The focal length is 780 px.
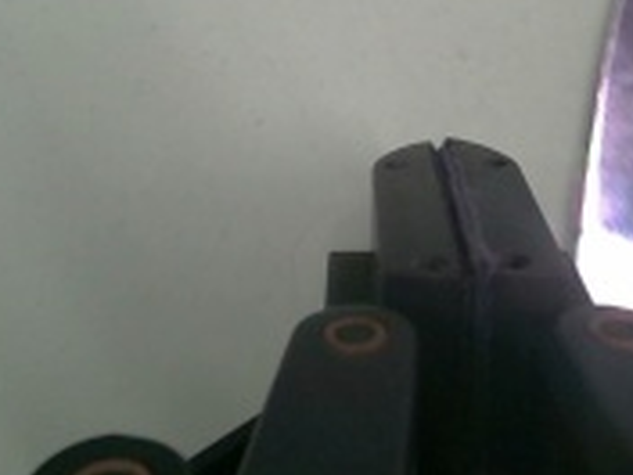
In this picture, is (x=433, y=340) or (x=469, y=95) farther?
(x=469, y=95)

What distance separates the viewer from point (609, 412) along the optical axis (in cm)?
6.1

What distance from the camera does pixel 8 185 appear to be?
0.467ft

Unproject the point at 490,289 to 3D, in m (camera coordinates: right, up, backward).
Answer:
(0.017, -0.005, -0.076)

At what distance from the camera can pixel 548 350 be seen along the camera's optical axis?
73mm

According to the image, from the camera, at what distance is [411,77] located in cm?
13.3

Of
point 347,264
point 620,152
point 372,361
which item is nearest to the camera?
point 372,361

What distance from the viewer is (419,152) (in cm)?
10.4

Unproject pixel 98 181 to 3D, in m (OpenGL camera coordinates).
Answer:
(-0.038, 0.010, -0.140)

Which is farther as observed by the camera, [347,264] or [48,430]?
[48,430]

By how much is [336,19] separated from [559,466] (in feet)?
0.295

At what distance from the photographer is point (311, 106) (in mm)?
135

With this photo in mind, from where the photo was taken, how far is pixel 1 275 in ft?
0.463

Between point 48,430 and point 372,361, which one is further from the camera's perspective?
point 48,430

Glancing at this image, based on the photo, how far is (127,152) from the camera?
5.49 inches

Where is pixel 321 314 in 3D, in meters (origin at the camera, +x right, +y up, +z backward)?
(0.001, -0.007, -0.075)

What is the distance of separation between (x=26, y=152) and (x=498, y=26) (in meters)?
0.086

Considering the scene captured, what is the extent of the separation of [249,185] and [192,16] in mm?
33

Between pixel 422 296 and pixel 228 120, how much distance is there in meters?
0.071

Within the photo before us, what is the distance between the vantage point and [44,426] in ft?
0.451

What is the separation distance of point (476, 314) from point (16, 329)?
92 millimetres

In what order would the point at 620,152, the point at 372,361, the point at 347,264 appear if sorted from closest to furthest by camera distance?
the point at 372,361
the point at 347,264
the point at 620,152
